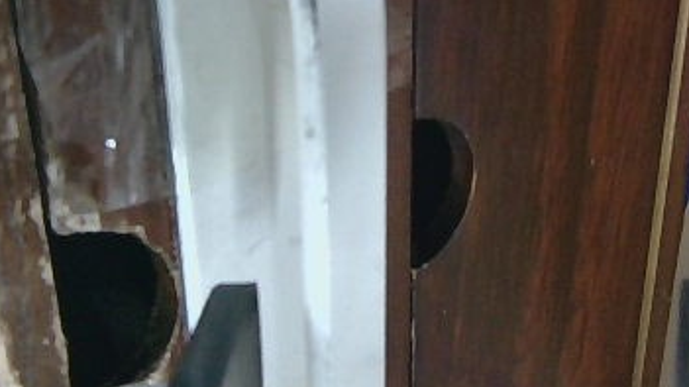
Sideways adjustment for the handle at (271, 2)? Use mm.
32 mm to the left
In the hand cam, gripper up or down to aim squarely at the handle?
up
